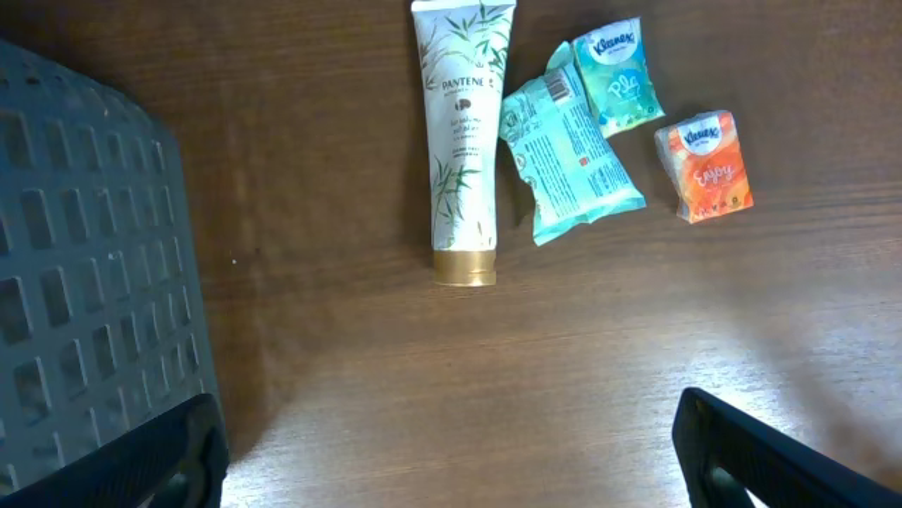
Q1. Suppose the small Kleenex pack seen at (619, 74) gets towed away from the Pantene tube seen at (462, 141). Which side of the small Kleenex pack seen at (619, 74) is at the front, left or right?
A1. right

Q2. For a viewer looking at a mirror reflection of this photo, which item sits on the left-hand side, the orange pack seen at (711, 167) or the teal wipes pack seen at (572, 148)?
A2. the orange pack

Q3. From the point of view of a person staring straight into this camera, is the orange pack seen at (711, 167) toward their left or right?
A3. left

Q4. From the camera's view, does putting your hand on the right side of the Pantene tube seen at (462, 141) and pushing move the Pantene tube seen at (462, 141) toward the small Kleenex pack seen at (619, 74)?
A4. no

